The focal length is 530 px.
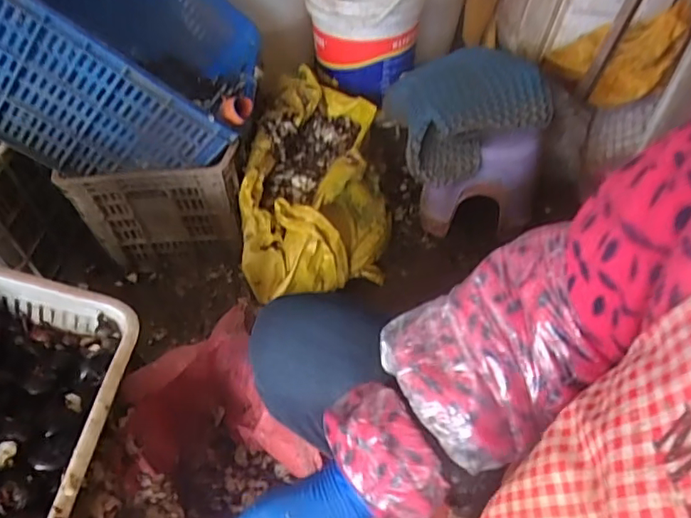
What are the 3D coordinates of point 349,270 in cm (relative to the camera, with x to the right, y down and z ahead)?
(0.7, 2.2, 106.7)

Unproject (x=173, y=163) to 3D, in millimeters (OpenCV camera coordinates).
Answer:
(-330, -184, 991)

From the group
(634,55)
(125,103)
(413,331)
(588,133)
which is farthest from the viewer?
(588,133)

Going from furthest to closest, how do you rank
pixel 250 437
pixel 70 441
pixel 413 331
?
pixel 250 437 > pixel 70 441 > pixel 413 331

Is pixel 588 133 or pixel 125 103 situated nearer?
pixel 125 103

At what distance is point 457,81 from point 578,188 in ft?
1.308

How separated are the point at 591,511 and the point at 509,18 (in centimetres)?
161.5

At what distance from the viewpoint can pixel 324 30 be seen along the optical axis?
1299 mm

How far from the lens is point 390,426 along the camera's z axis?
36.8 centimetres

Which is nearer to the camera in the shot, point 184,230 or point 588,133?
point 184,230

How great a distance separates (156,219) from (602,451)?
3.248ft

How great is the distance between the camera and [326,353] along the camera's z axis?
49.6 centimetres

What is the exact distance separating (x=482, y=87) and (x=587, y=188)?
0.374m

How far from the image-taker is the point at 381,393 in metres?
0.388

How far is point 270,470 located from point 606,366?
0.641 m

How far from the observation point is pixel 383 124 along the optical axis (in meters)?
1.331

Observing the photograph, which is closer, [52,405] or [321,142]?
[52,405]

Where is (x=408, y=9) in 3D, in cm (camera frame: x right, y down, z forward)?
(14.7, -59.2, 125.9)

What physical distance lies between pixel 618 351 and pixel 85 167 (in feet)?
3.184

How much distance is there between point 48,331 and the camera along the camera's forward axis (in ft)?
2.107

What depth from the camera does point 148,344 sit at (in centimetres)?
105.8

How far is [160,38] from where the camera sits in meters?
1.245

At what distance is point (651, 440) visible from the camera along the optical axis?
8.04 inches
